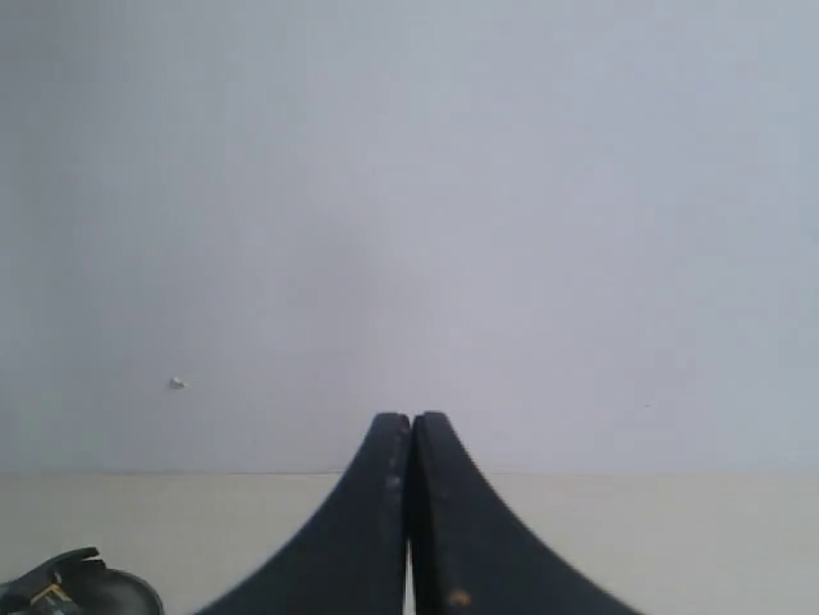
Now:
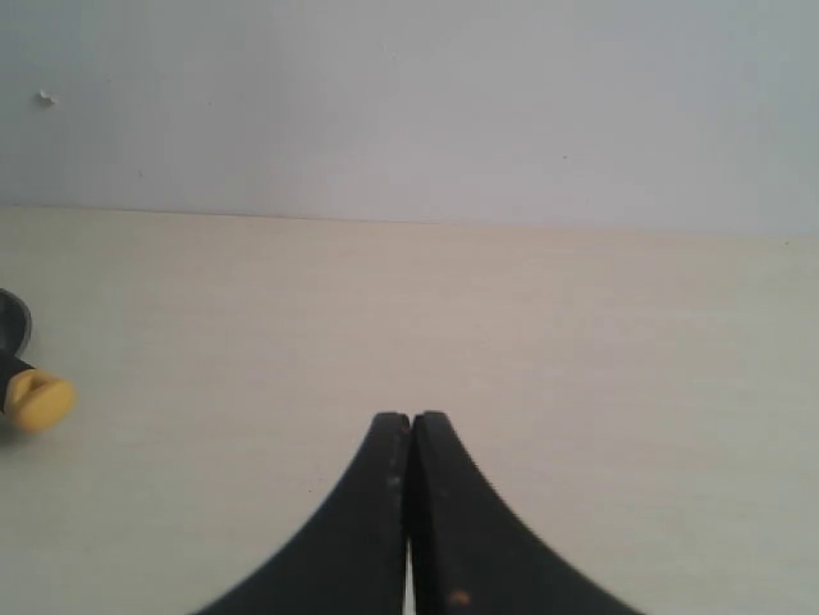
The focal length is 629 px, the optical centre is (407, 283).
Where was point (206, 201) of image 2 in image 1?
[312, 461]
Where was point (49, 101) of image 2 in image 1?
[181, 385]
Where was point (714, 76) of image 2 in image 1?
[779, 326]
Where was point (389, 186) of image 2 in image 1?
[479, 439]
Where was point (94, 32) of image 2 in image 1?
[221, 329]
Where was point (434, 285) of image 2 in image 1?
hidden
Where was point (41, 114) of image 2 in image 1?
[175, 396]
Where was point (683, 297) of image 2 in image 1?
[795, 556]
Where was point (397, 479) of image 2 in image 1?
on the gripper
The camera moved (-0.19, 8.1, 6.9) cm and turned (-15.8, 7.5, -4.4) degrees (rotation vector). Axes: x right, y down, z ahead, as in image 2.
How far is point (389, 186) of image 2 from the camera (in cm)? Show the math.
Same point in image 1: (479, 439)
Lens distortion: small
Without the rotation = (479, 439) rotated by (15.8, -7.5, 4.4) degrees = (390, 264)
Shift in y = 264 - 186 = 78 px
Pixels from centre = 264 - 283 = -19 px
Depth = (focal length · move down - pixels from centre · move ahead) / shift = (629 · 8.1 - (-19) · 6.9) / 78 = (5094.9 - (-131.1)) / 78 = 5226 / 78 = 67.0 cm
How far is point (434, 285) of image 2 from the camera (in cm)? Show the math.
Same point in image 1: hidden, so can't triangulate
Estimated depth ≈ 57.1 cm
